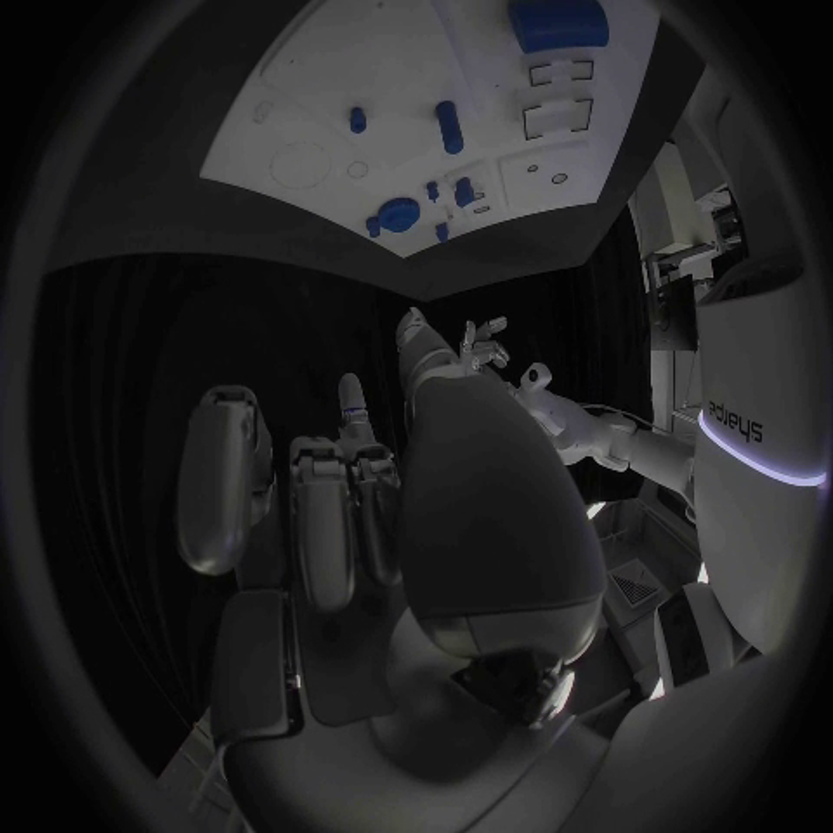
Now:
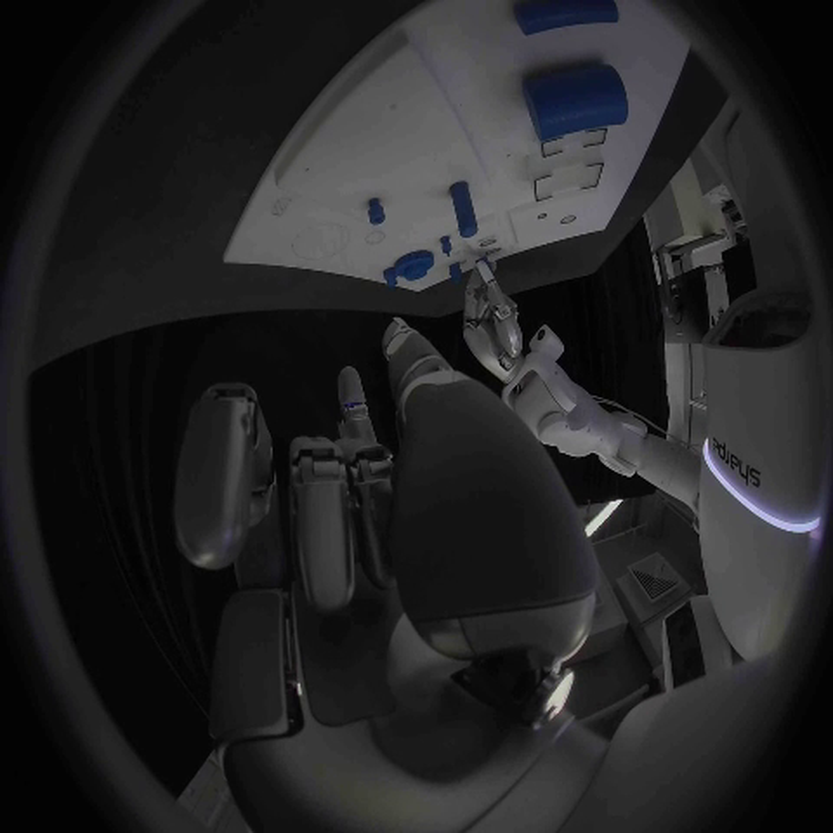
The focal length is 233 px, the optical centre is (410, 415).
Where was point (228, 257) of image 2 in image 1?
[204, 172]
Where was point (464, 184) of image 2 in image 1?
[451, 105]
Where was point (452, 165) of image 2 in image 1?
[438, 80]
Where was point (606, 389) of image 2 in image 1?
[591, 392]
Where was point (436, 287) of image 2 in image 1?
[422, 254]
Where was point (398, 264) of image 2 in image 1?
[381, 212]
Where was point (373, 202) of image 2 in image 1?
[356, 111]
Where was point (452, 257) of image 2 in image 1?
[438, 213]
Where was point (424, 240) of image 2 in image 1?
[409, 183]
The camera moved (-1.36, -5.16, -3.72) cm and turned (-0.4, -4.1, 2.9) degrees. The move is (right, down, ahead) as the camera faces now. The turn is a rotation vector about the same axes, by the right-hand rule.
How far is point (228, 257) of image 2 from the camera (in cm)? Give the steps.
In image 1: (204, 172)
Lens distortion: too large to triangulate
Estimated depth ≈ 17.0 cm
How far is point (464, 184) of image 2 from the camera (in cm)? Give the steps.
In image 1: (451, 105)
Lens distortion: too large to triangulate
Estimated depth ≈ 15.8 cm
